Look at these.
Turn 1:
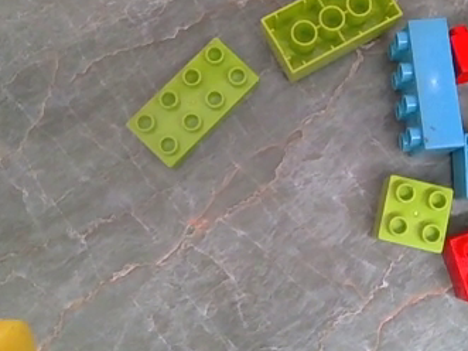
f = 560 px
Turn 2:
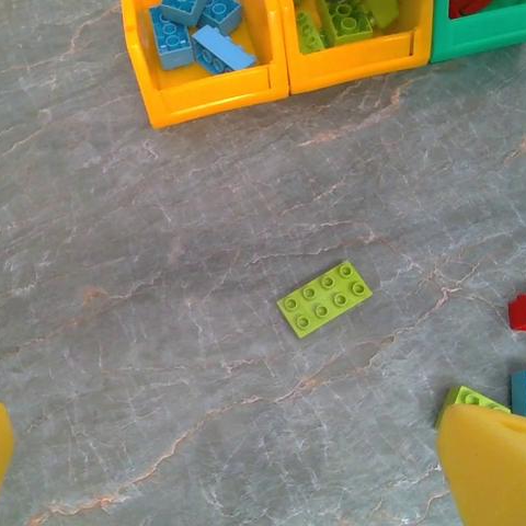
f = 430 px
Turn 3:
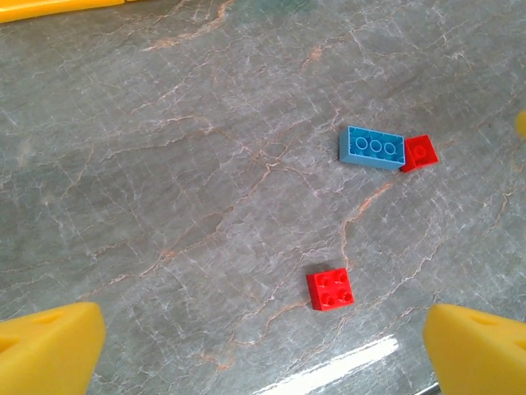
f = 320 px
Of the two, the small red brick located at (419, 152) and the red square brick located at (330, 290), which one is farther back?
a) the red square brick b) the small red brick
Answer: b
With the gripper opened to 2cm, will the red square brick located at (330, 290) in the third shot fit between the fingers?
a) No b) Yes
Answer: a
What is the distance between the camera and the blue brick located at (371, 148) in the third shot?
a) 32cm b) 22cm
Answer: a
